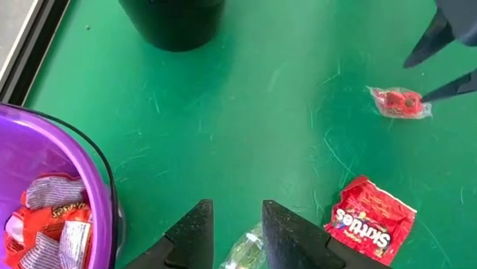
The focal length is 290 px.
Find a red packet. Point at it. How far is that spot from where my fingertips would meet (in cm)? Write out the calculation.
Where the fingertips would meet: at (239, 212), depth ≈ 11.0 cm
Red packet: at (372, 221), depth ≈ 28.5 cm
Ahead = object depth - fingertip depth = 28.5 - 11.0 = 17.5 cm
Right of the fingertips ≈ 15.0 cm
Down from the fingertips ≈ 4.1 cm
Total distance = √(ahead² + right² + down²) = √(17.5² + 15.0² + 4.1²) = 23.4 cm
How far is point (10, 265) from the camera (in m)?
0.246
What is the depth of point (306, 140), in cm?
31.3
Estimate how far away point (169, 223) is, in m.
0.299
